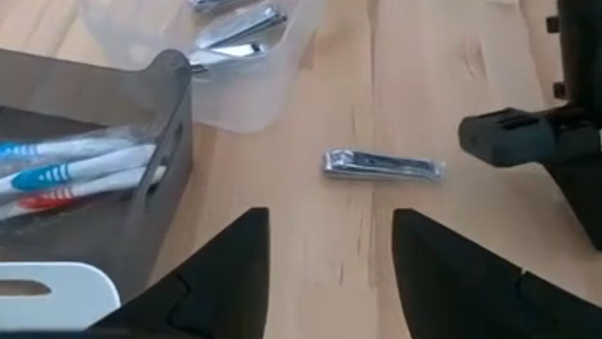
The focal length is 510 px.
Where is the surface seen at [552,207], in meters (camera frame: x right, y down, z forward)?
(0.161, 0.024, 0.331)

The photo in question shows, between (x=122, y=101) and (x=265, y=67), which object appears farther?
(x=265, y=67)

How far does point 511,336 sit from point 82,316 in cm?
20.3

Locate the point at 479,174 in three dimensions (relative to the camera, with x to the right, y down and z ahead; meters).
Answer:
(0.119, 0.003, 0.344)

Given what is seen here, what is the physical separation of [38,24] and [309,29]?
0.228 metres

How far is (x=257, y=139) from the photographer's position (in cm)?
35.2

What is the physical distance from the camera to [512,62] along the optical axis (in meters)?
0.410

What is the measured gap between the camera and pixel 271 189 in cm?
32.8

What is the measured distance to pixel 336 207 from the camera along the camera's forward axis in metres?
0.323

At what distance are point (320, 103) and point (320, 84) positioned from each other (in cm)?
2.0

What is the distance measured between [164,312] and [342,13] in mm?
404

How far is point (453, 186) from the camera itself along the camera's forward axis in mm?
337

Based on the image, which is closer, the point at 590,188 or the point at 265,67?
the point at 590,188

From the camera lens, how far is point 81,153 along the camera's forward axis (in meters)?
0.313

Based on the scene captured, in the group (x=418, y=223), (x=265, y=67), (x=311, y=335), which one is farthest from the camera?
(x=265, y=67)

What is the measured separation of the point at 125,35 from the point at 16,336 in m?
0.413

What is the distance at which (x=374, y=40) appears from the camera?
1.371 ft

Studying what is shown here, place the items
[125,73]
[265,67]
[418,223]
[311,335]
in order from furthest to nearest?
1. [265,67]
2. [125,73]
3. [311,335]
4. [418,223]

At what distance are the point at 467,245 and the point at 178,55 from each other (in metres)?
0.238

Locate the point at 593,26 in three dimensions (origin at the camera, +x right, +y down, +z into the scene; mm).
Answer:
(152, -75, 265)

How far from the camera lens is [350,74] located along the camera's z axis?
39.3cm

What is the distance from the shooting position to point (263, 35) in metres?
0.414

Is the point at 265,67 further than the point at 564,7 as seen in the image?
Yes
